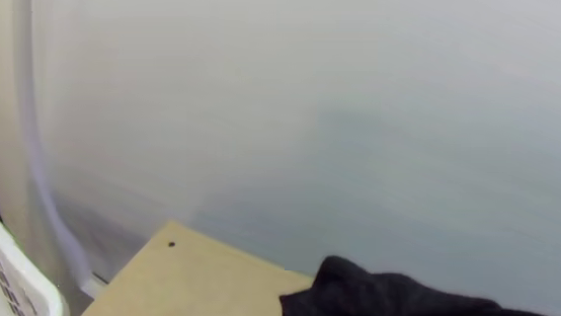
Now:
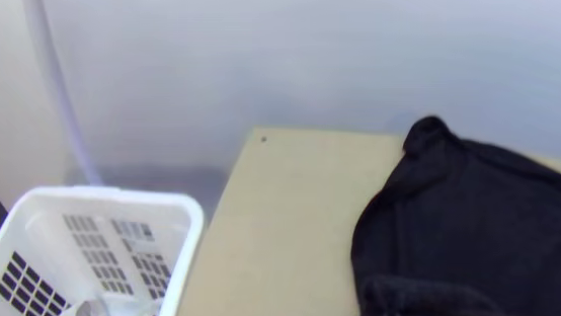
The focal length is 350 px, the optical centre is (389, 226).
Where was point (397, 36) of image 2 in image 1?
[409, 127]
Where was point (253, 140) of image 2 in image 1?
[159, 241]
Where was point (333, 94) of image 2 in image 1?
[296, 200]
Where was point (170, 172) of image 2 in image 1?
[110, 228]
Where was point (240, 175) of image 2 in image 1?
[112, 296]
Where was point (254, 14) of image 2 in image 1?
[201, 47]
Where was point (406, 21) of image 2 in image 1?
[430, 102]
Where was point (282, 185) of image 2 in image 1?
out of view
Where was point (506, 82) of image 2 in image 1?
out of view
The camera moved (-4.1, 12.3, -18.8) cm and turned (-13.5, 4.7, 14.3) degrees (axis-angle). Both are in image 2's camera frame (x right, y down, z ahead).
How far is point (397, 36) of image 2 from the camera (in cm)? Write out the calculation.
In image 1: (409, 127)
Lens distortion: too large to triangulate
Estimated depth ≈ 41.9 cm
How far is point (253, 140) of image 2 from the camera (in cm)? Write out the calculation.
In image 1: (159, 241)
Lens distortion: too large to triangulate
Estimated depth ≈ 43.6 cm
